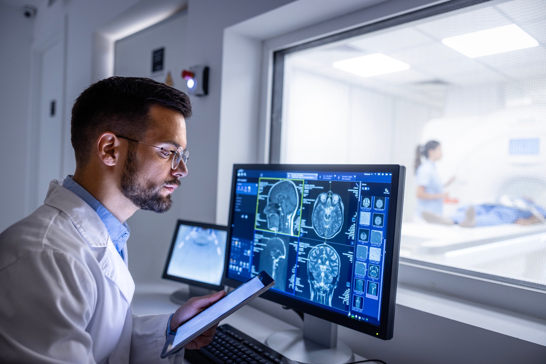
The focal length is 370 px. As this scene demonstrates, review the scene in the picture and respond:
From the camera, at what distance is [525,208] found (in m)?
1.08

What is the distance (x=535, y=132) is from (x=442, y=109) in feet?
1.21

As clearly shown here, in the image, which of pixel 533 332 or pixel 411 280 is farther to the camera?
pixel 411 280

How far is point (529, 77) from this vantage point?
3.47 ft

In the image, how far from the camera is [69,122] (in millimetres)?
2799

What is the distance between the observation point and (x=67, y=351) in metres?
0.65

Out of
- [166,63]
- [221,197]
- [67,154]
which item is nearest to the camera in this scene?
[221,197]

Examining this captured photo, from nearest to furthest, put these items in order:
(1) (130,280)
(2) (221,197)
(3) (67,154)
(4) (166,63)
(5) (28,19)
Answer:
(1) (130,280) < (2) (221,197) < (4) (166,63) < (3) (67,154) < (5) (28,19)

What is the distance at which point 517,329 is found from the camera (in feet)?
2.95

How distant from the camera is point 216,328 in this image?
3.51ft

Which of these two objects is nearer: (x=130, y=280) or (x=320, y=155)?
(x=130, y=280)

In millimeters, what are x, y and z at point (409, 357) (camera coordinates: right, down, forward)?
(375, 480, 1015)

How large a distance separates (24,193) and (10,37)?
4.94 feet

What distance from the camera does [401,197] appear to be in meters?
0.84

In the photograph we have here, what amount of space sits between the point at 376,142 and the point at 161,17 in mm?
1481

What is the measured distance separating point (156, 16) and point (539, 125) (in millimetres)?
1954

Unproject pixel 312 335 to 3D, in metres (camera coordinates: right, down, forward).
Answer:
(0.11, 0.45, 1.08)

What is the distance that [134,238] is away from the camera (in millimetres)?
2354

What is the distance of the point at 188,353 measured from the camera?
1006mm

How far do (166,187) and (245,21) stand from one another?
83cm

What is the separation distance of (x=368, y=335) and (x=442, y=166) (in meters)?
0.81

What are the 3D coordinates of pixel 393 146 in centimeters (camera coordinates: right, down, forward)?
(46, -14, 141)

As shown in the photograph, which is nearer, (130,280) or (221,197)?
(130,280)
